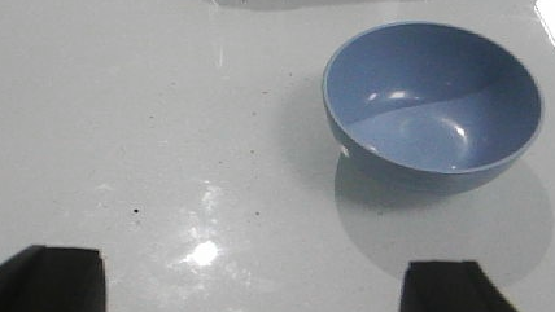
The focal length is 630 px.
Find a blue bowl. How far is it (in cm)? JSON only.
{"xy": [435, 109], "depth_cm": 45.2}
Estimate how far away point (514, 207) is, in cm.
40.5
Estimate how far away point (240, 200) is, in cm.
41.3
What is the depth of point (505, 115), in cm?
41.6
